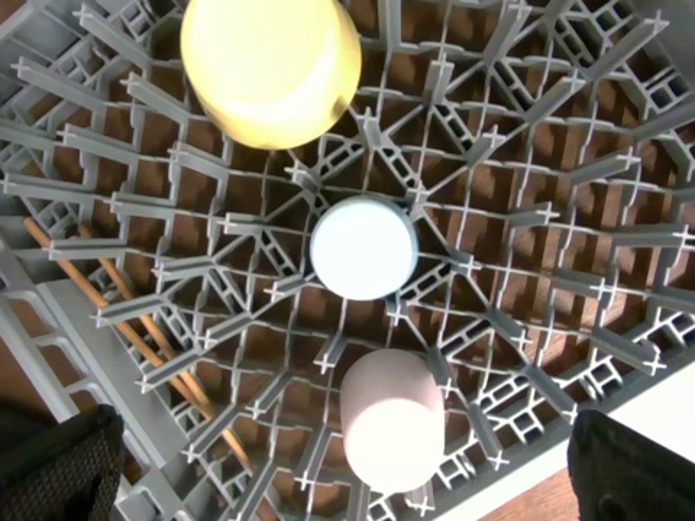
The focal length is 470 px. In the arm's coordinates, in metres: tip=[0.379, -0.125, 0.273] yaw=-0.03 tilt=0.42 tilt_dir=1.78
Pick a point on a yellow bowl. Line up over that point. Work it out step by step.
Yellow bowl: at (268, 49)
Where the gripper would land: (380, 295)
Gap right in the picture ≈ -0.066 m
Gap up in the picture ≈ 0.155 m
Picture right, in the arm's axes = (cos(yaw), sin(yaw)) = (cos(-0.03), sin(-0.03)) = (1.000, -0.030)
Picture up, in the arm's axes = (-sin(yaw), cos(yaw)) = (0.030, 1.000)
Move = gap right · picture right + gap up · picture up = -0.066 · (1.000, -0.030) + 0.155 · (0.030, 1.000) = (-0.061, 0.157) m
Goal = tip + move = (0.379, -0.125) + (-0.061, 0.157) = (0.318, 0.032) m
Distance to move = √((-0.061)² + 0.157²) = 0.168 m
Lined up to begin with (within 0.02 m)? 0.168 ≥ 0.02, so no
